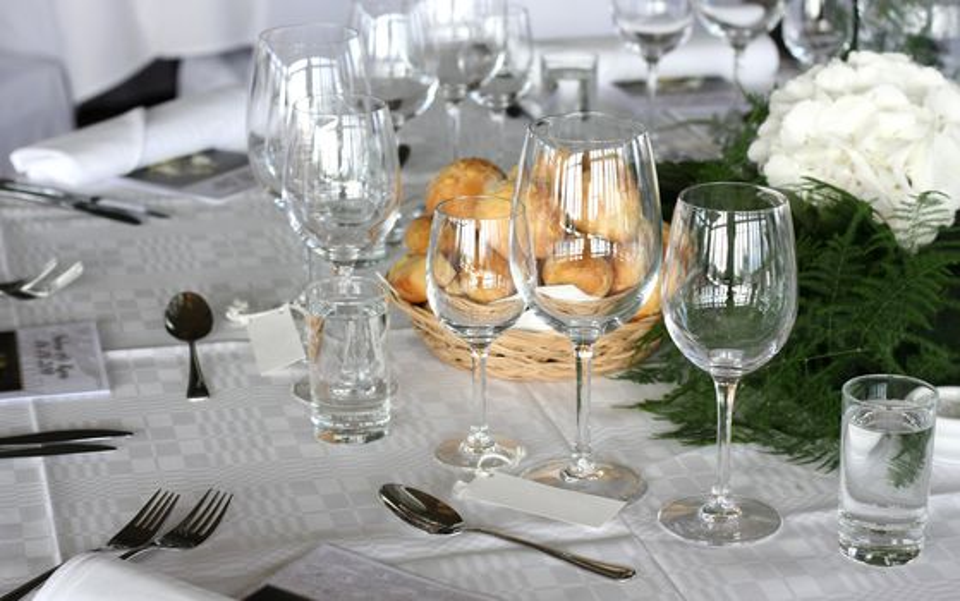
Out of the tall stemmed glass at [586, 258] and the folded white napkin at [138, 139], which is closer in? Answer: the tall stemmed glass
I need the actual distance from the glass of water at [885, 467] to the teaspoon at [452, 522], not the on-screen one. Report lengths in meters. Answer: approximately 0.25 m
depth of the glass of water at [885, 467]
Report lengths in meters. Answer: approximately 1.29 m
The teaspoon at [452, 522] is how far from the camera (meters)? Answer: approximately 1.34 m
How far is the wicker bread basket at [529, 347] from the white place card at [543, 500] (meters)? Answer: approximately 0.18 m
